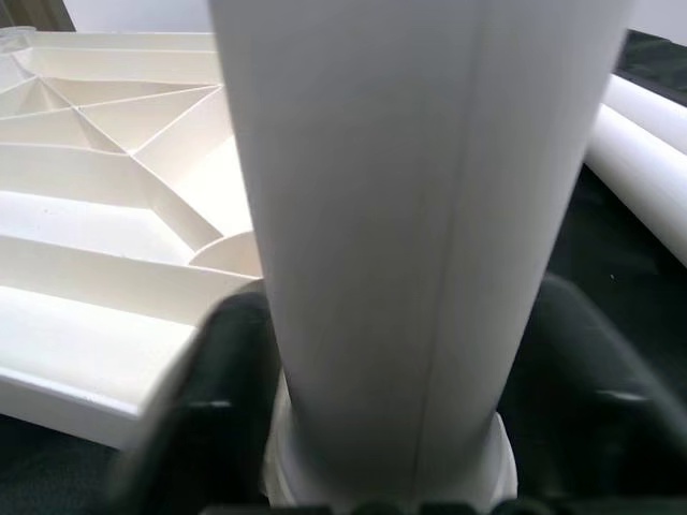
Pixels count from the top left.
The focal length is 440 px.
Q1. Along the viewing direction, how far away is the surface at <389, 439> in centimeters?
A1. 6.0

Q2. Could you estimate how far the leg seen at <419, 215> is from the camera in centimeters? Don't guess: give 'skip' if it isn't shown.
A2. 5.3

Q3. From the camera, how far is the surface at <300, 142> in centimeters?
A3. 5.1

